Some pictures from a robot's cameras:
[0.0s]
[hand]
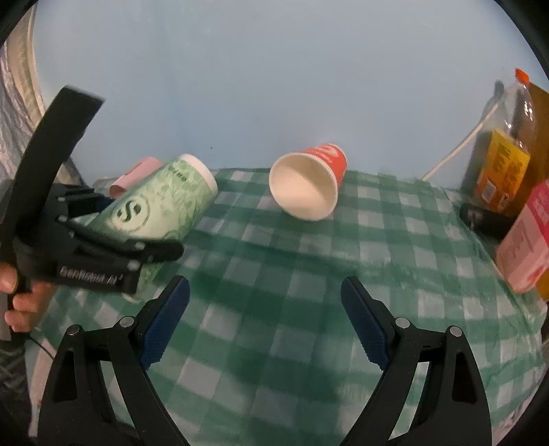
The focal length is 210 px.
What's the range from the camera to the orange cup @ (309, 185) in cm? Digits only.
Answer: 29.9
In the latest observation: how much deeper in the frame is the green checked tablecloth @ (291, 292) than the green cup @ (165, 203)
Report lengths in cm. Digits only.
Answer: 4.4
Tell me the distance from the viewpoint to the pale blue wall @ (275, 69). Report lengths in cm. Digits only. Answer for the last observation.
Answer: 23.5
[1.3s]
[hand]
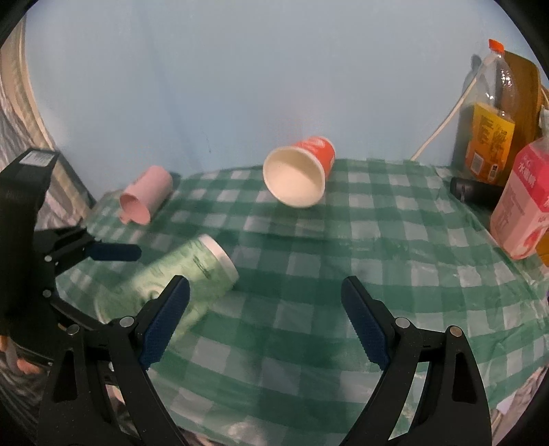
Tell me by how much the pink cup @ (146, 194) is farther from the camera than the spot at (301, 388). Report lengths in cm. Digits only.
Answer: 17.7
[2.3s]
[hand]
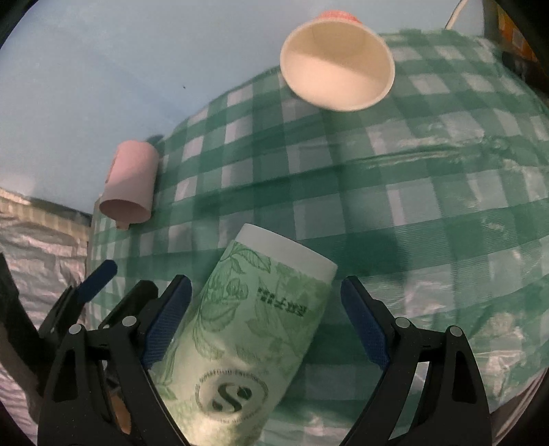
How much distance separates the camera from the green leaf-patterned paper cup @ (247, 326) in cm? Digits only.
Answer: 8.2
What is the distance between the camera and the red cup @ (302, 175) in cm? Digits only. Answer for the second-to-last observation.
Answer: 32.1
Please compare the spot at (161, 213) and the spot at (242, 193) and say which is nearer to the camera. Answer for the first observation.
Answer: spot at (161, 213)
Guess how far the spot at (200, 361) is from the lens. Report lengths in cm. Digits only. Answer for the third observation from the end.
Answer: 15.1
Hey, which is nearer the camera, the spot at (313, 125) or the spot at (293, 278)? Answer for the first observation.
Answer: spot at (293, 278)
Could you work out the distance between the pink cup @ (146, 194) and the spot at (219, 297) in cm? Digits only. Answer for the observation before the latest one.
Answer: 22.0
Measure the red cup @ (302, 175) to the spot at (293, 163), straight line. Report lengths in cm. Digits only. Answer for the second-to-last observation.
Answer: 3.3
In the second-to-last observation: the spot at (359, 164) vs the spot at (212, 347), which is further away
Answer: spot at (359, 164)
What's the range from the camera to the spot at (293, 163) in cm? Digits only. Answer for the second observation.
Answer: 29.5
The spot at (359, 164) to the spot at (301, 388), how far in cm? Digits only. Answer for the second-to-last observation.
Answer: 33.2
